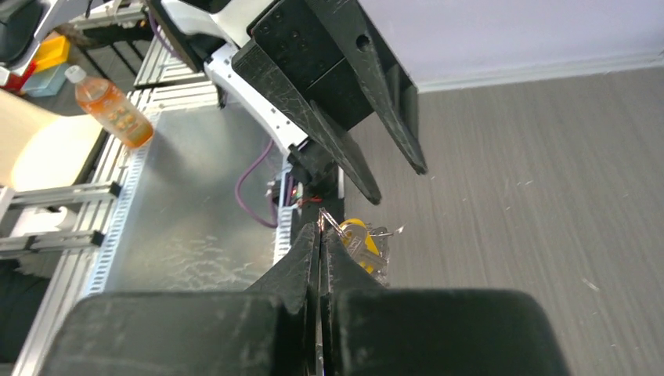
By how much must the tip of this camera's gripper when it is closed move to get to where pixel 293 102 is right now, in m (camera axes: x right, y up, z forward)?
(-0.018, 0.072, 0.056)

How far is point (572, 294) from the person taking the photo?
1.654 feet

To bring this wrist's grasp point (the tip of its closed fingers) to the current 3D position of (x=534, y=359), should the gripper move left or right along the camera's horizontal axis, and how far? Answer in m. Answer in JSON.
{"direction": "right", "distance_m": 0.022}

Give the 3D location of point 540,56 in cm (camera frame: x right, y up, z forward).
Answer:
(47.9, 30.7, 75.5)

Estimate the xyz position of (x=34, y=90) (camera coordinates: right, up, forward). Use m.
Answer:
(-2.010, 0.697, 2.296)

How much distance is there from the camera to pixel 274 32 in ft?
0.65

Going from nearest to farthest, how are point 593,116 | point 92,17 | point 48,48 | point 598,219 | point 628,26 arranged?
point 598,219 < point 593,116 < point 628,26 < point 92,17 < point 48,48

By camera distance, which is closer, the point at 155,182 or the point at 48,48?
the point at 155,182

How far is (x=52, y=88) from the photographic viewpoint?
231.4cm

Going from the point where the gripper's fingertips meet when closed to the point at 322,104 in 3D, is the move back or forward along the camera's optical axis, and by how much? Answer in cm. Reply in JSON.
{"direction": "forward", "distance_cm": 8.4}

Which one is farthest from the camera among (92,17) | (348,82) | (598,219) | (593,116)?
(92,17)

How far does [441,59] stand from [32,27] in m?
0.73

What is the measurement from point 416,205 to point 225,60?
0.40 meters

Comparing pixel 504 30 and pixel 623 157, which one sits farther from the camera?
pixel 504 30

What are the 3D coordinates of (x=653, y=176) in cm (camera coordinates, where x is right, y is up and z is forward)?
(55.2, 2.6, 56.8)

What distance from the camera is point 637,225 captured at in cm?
53.6

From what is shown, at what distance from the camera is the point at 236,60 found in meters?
0.20

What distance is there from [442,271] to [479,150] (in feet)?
0.83

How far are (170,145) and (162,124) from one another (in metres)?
0.08

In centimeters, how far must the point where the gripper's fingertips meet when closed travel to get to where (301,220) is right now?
49.0

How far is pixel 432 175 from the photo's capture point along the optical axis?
2.103ft

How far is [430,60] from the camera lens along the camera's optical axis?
777 millimetres

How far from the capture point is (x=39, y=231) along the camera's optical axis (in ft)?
2.39

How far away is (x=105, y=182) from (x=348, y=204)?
1.758ft

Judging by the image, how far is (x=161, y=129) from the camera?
2.702ft

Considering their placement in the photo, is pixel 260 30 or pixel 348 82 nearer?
pixel 260 30

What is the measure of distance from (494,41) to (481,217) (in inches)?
16.12
